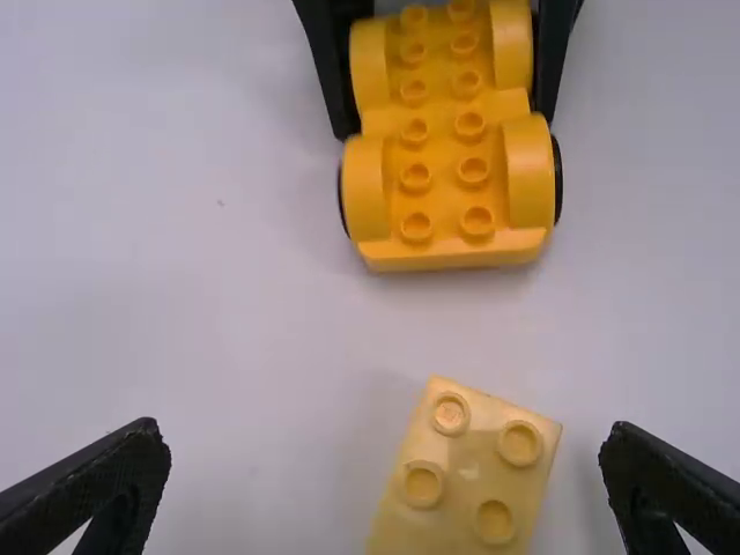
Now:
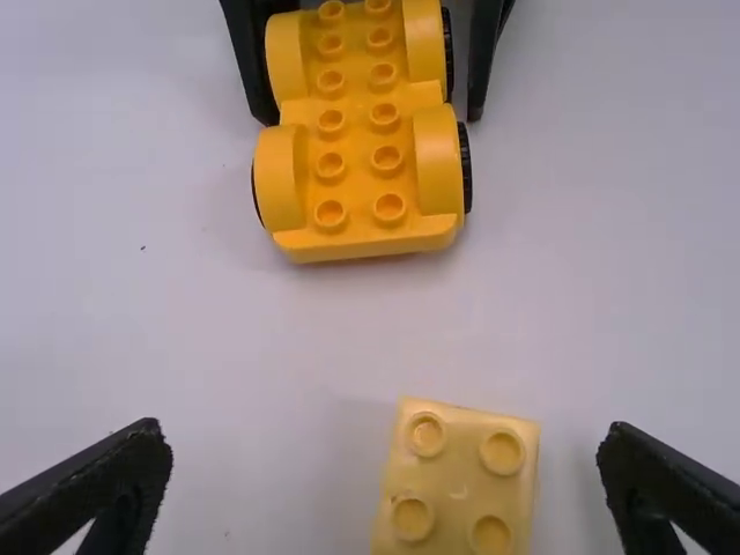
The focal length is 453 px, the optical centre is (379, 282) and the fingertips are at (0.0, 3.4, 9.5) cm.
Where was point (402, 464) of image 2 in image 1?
[421, 436]
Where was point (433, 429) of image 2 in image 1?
[456, 409]
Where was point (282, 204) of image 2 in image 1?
[369, 215]
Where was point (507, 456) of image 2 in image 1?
[523, 448]
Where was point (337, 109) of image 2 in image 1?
[421, 118]
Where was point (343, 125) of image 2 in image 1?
[428, 135]
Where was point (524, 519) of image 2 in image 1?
[530, 510]
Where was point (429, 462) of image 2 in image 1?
[446, 439]
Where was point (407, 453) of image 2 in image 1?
[427, 427]
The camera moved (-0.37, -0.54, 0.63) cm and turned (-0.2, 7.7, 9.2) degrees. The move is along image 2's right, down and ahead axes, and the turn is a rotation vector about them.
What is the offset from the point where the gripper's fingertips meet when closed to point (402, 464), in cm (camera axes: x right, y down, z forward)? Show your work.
In image 1: (421, 436)
Lens distortion: small
Corrected for the turn = (421, 436) rotated by (0.2, -7.7, -9.2) degrees = (384, 429)
Shift in y = 429 - 464 = -35 px
Pixels from centre = 429 - 282 = 147 px
Depth = (focal length × move down - pixels from centre × move ahead) / shift = (453 × (-0.54) - 147 × 0.63) / (-35) = (-244.62 - 92.61) / (-35) = -337.23 / (-35) = 9.6 cm
Right of the camera = (x - centre x) × depth / focal length = (402 - 379) × 9.6 / 453 = 0.5 cm
Down from the camera = (y - centre y) × depth / focal length = (464 - 282) × 9.6 / 453 = 3.9 cm
From the fingertips = (right, down, depth) - fingertips = (0.5, 3.9, 9.6) - (0.0, 3.4, 9.5) = (0.5, 0.5, 0.1) cm
Between the fingers? yes
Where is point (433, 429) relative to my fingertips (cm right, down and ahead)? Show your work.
In image 1: (456, 409)
Lens distortion: small
Corrected for the turn = (456, 409) rotated by (0.2, -7.7, -9.2) degrees = (413, 396)
Shift in y = 396 - 429 = -33 px
Pixels from centre = 396 - 282 = 114 px
Depth = (focal length × move down - pixels from centre × move ahead) / shift = (453 × (-0.54) - 114 × 0.63) / (-33) = (-244.62 - 71.82) / (-33) = -316.44 / (-33) = 9.6 cm
Right of the camera = (x - centre x) × depth / focal length = (433 - 379) × 9.6 / 453 = 1.1 cm
Down from the camera = (y - centre y) × depth / focal length = (429 - 282) × 9.6 / 453 = 3.1 cm
From the fingertips = (right, down, depth) - fingertips = (1.1, 3.1, 9.6) - (0.0, 3.4, 9.5) = (1.1, -0.3, 0.1) cm
Between the fingers? yes
